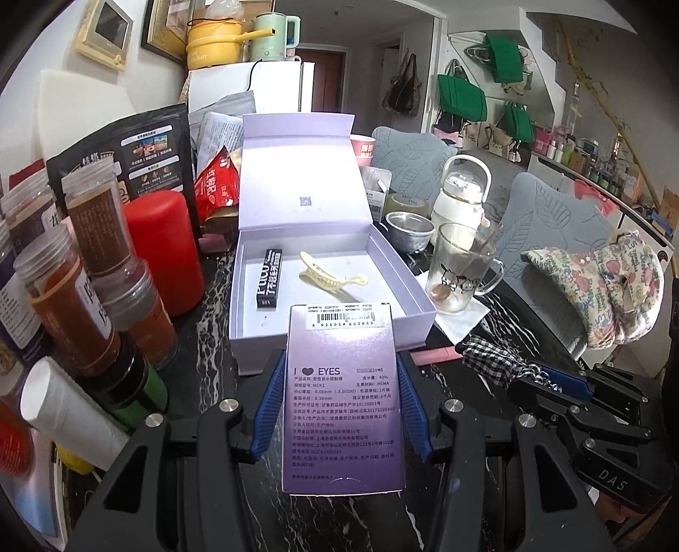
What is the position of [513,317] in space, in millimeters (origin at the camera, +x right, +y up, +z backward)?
(285, -49, -353)

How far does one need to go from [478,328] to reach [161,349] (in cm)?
40.6

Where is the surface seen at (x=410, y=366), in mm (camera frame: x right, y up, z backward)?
(30, -33, -102)

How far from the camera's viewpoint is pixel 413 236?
16.90 inches

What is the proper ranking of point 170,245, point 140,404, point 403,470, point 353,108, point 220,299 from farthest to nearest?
point 353,108 > point 220,299 > point 170,245 > point 140,404 > point 403,470

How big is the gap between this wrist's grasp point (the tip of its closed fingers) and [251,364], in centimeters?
15.1

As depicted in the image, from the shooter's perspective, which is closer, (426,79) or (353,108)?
(426,79)

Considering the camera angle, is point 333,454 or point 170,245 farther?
point 170,245

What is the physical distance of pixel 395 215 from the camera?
1.605ft

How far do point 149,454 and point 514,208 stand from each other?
2.522 feet

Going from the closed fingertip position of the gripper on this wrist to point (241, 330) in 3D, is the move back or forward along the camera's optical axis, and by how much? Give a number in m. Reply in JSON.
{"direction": "forward", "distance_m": 0.155}

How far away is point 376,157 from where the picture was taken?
89.5cm

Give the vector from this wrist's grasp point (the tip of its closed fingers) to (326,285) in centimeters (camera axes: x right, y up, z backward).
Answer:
(-1.6, 3.7, -23.2)

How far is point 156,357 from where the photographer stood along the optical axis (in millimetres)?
228

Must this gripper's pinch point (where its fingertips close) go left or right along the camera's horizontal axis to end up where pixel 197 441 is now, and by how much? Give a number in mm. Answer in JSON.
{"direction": "left", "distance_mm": 40}

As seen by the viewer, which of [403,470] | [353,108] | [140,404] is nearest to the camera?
[403,470]

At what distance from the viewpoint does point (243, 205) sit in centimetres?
38.8

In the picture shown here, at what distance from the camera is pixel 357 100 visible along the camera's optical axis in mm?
2769

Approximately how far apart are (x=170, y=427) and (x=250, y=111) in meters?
0.660

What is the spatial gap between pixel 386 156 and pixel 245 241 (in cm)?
70.1

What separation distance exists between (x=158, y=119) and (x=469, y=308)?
552 mm

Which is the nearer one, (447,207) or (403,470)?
(403,470)

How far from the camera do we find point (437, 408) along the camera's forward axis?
0.076 metres

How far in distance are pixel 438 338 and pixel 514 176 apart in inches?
83.73

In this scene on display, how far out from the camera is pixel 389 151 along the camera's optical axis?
33.30 inches

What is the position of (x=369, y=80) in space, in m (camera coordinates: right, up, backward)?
(0.385, 2.543, -2.437)

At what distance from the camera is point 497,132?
5.755 feet
